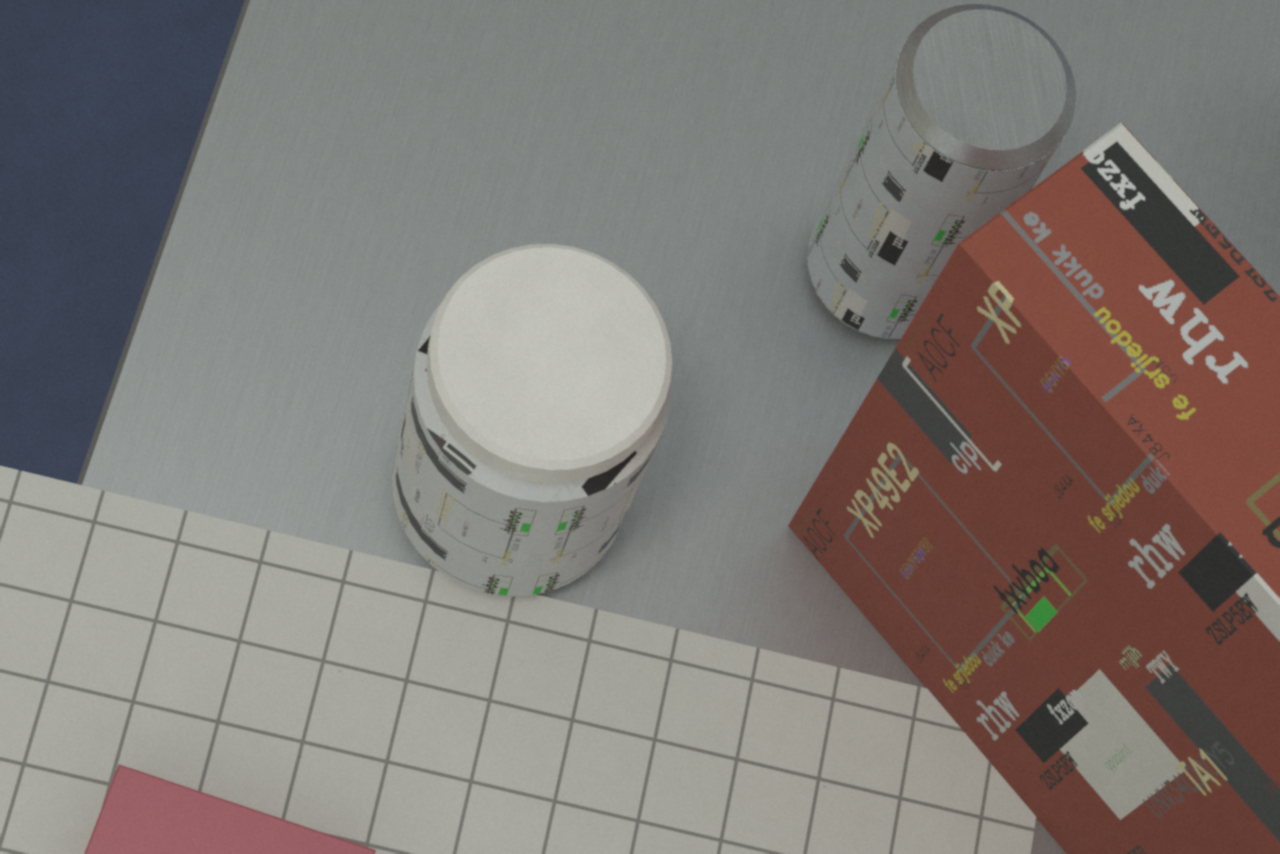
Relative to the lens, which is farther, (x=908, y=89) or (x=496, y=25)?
(x=496, y=25)

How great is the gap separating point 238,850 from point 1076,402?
277 mm

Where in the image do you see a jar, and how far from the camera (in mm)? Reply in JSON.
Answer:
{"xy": [530, 418], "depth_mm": 794}

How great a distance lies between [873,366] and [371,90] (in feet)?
0.61

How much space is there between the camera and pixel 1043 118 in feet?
2.72

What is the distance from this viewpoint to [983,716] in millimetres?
881

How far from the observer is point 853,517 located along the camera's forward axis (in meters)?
0.87

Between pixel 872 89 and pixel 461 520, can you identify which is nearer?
pixel 461 520

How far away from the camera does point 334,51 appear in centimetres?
95.3

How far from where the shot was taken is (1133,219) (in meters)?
0.73

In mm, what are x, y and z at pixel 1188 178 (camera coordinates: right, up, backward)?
(185, 84, -984)

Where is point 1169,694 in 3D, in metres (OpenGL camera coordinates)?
(0.140, -0.071, -0.771)

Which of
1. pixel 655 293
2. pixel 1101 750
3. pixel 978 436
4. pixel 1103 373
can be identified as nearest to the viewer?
pixel 1103 373

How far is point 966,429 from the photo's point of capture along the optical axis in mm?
775

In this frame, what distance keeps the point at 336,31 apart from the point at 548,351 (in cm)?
20.3

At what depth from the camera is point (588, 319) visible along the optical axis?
2.647ft

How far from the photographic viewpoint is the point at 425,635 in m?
0.89

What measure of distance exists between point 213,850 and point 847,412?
250 millimetres
